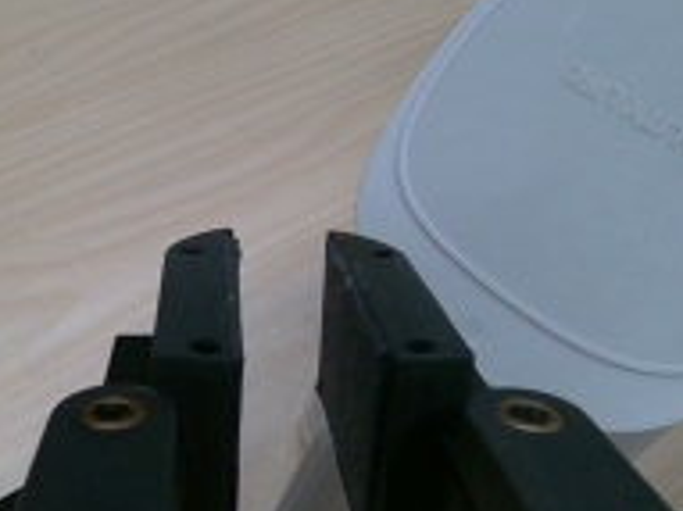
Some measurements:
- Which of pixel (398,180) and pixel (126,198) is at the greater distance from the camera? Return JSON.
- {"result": "pixel (126,198)"}
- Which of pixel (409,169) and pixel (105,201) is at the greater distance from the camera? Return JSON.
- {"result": "pixel (105,201)"}
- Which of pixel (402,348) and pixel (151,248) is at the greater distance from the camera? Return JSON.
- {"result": "pixel (151,248)"}
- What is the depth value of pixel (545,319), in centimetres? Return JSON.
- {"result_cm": 13.8}
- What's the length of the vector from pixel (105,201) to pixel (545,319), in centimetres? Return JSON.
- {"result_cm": 18.6}
